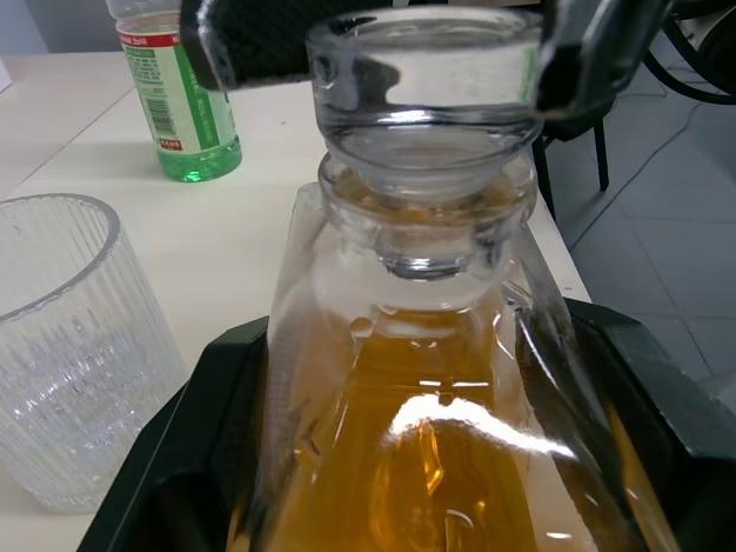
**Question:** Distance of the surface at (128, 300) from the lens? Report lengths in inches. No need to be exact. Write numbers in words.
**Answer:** Six inches

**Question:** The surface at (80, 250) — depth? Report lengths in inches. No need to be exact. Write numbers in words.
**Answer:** Seven inches

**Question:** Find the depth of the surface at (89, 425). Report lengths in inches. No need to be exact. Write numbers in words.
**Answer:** Six inches

